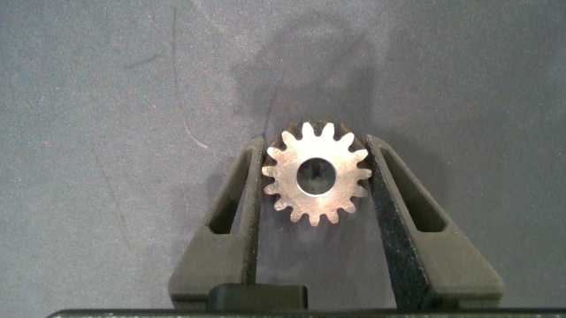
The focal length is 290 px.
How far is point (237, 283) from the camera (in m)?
0.061
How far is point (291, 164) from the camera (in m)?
0.113
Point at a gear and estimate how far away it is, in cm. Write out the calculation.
Location: (313, 200)
Edges: (310, 124), (322, 214)
Span in the image = √((322 - 310)² + (214 - 124)²) = 91 px
True span ≈ 3.7 cm
Distance = focal length · true span / span in the image = 290 · 3.7 / 91 = 11.8 cm
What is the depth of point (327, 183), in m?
0.121
